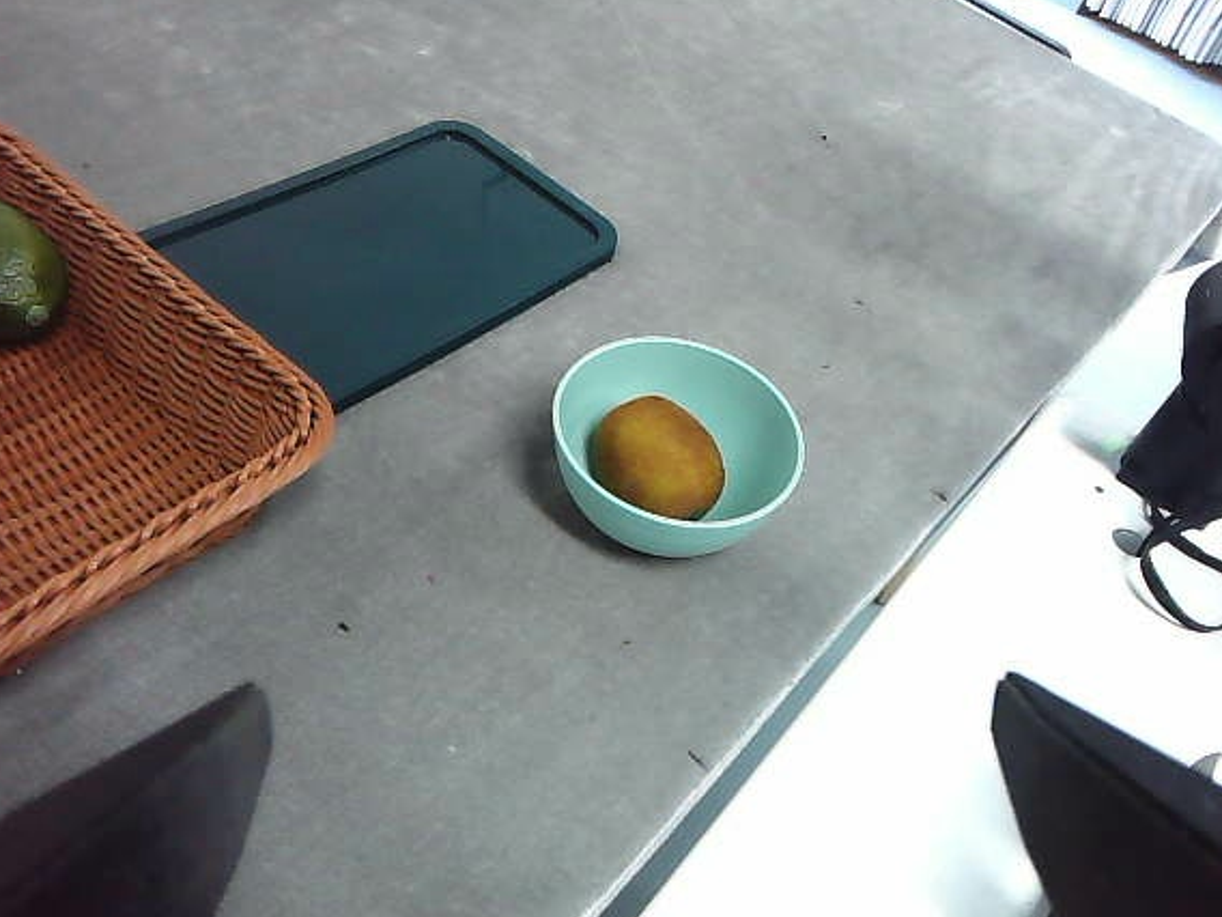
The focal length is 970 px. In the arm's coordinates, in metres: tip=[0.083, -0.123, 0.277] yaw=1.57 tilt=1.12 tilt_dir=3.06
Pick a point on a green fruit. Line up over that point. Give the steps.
Green fruit: at (1, 265)
Where the gripper would land: below the image
Error right in the image ≈ -0.250 m
Error up in the image ≈ 0.297 m
Image right, in the arm's axes = (cos(yaw), sin(yaw)) = (cos(1.57), sin(1.57)) = (0.001, 1.000)
Image up, in the arm's axes = (-sin(yaw), cos(yaw)) = (-1.000, 0.001)
Move = error right × image right + error up × image up = -0.250 × (0.001, 1.000) + 0.297 × (-1.000, 0.001) = (-0.297, -0.250) m
Target = tip + move = (0.083, -0.123) + (-0.297, -0.250) = (-0.214, -0.373) m
Distance to move = √((-0.297)² + (-0.250)²) = 0.388 m
Lined up before moving (within 0.02 m)? 0.388 ≥ 0.02, so no
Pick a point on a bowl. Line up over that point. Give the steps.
Bowl: at (751, 420)
Where the gripper would land: below the image
Error right in the image ≈ 0.095 m
Error up in the image ≈ 0.292 m
Image right, in the arm's axes = (cos(yaw), sin(yaw)) = (cos(1.57), sin(1.57)) = (0.001, 1.000)
Image up, in the arm's axes = (-sin(yaw), cos(yaw)) = (-1.000, 0.001)
Move = error right × image right + error up × image up = 0.095 × (0.001, 1.000) + 0.292 × (-1.000, 0.001) = (-0.292, 0.095) m
Target = tip + move = (0.083, -0.123) + (-0.292, 0.095) = (-0.209, -0.028) m
Distance to move = √((-0.292)² + 0.095²) = 0.307 m
Lined up before moving (within 0.02 m)? 0.307 ≥ 0.02, so no
